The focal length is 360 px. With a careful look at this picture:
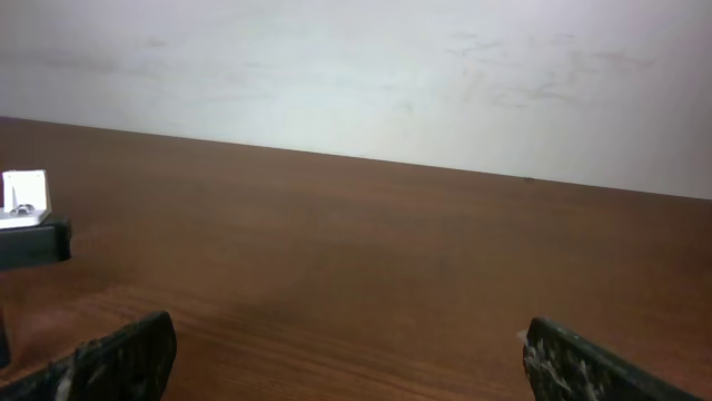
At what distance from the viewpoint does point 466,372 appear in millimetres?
277

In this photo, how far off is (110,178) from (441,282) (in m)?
0.512

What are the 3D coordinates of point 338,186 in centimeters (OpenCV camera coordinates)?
(-2.1, -1.9, 54.4)

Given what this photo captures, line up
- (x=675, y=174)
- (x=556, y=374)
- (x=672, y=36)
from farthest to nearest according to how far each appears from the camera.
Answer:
(x=675, y=174) > (x=672, y=36) > (x=556, y=374)

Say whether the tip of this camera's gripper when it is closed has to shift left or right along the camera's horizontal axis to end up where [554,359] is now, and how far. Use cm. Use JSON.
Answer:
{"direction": "right", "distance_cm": 4.6}

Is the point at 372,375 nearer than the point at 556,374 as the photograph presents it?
No

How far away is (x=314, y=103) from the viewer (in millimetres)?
620

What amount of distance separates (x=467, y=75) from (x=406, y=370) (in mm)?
433

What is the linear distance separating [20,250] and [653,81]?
0.688 meters

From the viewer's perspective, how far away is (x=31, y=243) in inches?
8.12

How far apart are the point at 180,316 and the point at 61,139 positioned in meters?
0.595

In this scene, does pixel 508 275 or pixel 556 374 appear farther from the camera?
pixel 508 275

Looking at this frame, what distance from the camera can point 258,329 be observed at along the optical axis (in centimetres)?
30.9

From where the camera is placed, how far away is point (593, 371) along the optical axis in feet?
0.225

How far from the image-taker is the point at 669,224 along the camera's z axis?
47.4cm

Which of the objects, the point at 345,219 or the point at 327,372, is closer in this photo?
the point at 327,372

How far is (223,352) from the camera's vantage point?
0.942ft

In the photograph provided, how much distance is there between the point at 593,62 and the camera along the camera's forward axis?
0.493m

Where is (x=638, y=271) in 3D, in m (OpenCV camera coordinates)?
(0.309, 0.078, 0.387)

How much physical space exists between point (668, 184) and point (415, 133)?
0.388 meters

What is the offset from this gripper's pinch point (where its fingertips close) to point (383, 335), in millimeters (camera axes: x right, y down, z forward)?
(26, 81, 211)

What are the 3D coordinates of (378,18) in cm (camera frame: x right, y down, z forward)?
(3.9, -26.9, 53.5)

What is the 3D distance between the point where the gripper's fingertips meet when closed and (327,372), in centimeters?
20.5

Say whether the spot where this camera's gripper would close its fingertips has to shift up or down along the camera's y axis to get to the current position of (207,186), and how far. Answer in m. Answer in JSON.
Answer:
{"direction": "up", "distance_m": 0.054}

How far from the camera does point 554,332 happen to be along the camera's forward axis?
0.082m

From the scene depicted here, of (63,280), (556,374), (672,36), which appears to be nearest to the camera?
(556,374)

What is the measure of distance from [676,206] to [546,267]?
0.974ft
